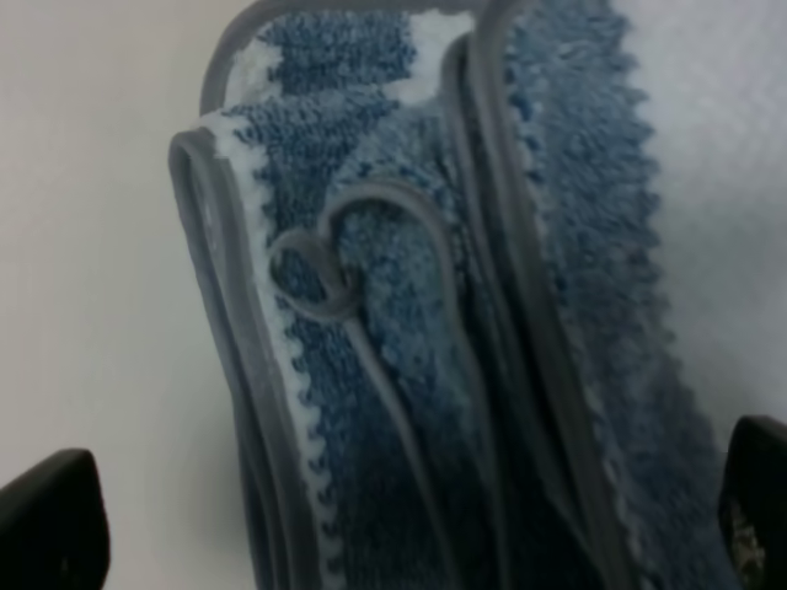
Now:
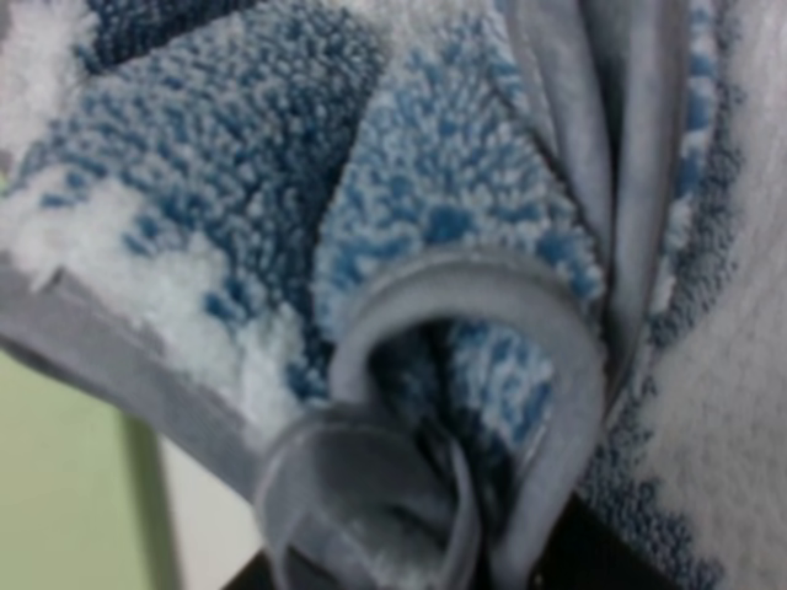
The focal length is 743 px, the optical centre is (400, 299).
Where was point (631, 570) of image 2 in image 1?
on the gripper
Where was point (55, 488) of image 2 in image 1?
out of view
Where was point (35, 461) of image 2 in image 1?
out of view
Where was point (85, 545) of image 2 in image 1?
out of view
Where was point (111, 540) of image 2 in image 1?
out of view
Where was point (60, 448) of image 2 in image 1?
out of view
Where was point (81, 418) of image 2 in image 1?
out of view
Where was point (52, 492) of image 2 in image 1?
out of view
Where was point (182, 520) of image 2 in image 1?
out of view
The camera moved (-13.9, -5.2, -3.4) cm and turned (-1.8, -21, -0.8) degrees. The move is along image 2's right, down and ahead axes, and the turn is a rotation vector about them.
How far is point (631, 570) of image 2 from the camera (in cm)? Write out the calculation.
Match in image 1: it moves with the camera, so can't triangulate
Depth by eye ≈ 8.2 cm
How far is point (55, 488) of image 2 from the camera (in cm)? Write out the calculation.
Match in image 1: out of view, so can't triangulate
Depth by eye ≈ 24.7 cm
